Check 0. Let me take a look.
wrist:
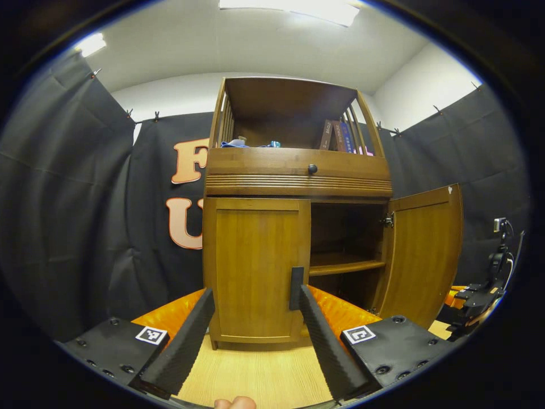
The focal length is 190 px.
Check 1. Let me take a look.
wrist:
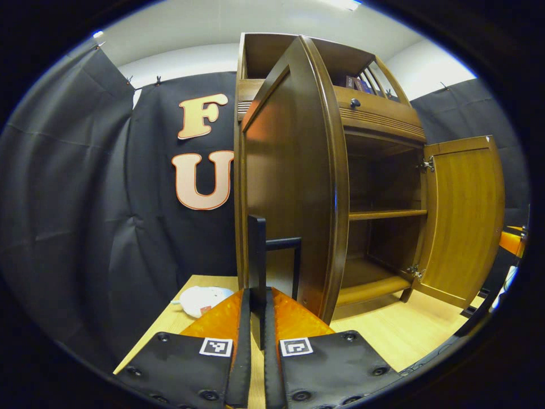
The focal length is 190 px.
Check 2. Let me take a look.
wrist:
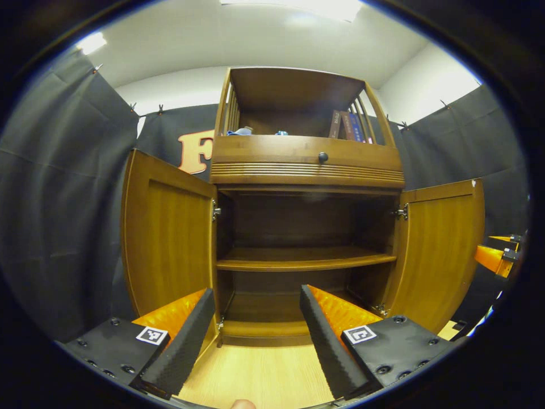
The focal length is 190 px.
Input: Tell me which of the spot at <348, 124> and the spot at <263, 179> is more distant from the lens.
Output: The spot at <348, 124>
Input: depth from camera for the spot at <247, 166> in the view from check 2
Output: 44.2 cm
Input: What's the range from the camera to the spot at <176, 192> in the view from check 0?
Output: 83.9 cm
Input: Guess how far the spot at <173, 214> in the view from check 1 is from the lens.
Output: 84.2 cm
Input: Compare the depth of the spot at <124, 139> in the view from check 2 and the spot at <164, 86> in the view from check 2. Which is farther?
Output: The spot at <164, 86> in the view from check 2
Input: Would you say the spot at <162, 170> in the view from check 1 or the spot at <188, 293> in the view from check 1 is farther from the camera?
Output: The spot at <162, 170> in the view from check 1
